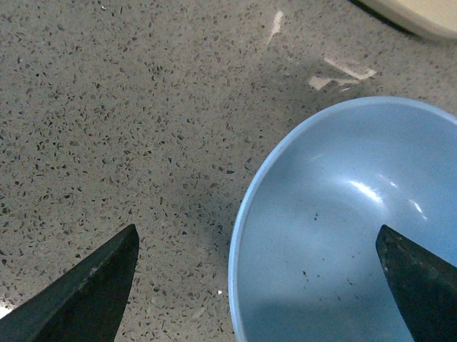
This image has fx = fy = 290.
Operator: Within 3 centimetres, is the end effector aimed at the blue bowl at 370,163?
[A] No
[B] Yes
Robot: A
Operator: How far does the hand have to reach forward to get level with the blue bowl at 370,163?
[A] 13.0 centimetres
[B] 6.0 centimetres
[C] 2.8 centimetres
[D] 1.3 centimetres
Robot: B
